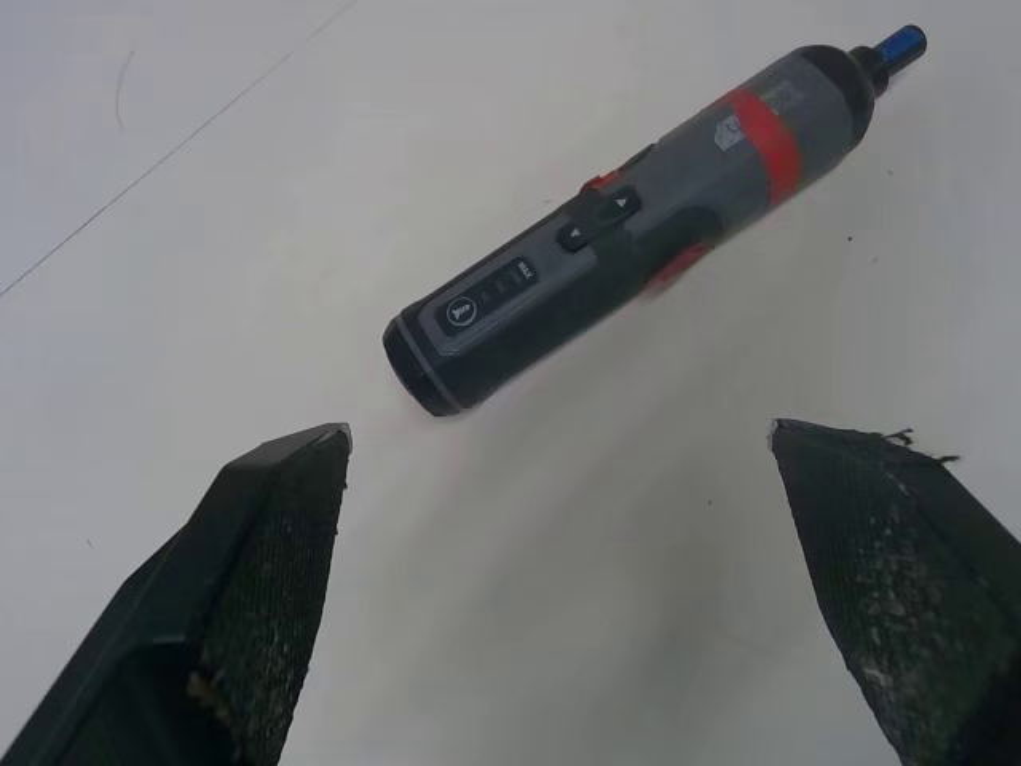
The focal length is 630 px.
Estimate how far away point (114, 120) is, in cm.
28.2
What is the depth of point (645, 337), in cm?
18.3
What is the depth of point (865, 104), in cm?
16.0
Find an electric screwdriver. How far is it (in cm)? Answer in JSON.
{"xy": [650, 216], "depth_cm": 16.0}
